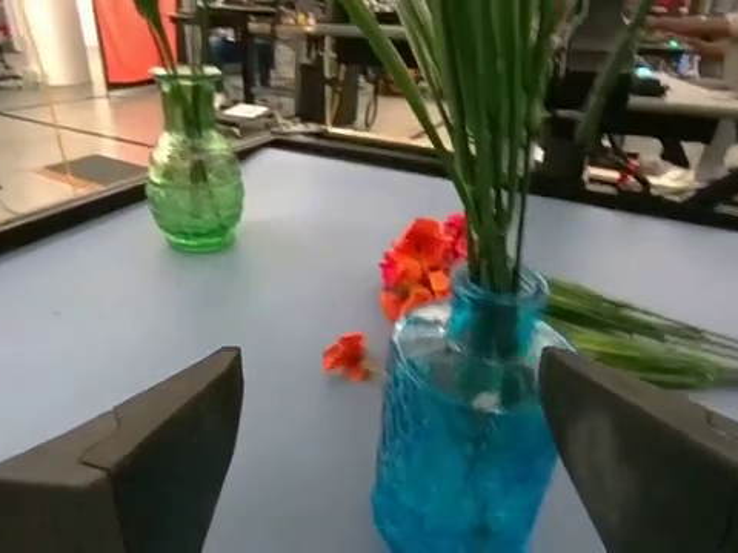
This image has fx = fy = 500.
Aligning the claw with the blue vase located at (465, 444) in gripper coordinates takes 2.4 cm right and 4.0 cm down.
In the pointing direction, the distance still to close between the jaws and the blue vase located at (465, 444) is 2.5 cm.
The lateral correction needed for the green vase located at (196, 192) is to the left.
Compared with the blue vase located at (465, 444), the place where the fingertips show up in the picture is higher.
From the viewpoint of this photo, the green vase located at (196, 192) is 37.4 cm away.
